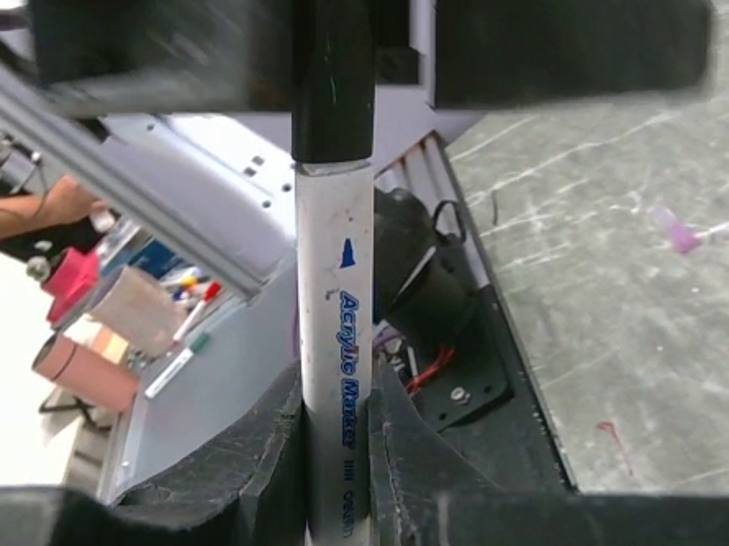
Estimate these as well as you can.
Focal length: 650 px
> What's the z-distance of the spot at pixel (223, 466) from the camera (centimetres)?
Approximately 8.5 centimetres.
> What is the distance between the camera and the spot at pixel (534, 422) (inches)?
The camera is 16.7 inches from the spot at pixel (534, 422).
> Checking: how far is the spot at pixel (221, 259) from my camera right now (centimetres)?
Roughly 80.3 centimetres.
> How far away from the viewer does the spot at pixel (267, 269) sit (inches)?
The spot at pixel (267, 269) sits about 32.8 inches away.
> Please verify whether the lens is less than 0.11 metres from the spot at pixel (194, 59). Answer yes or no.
yes
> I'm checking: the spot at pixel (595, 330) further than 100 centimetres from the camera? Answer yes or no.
no
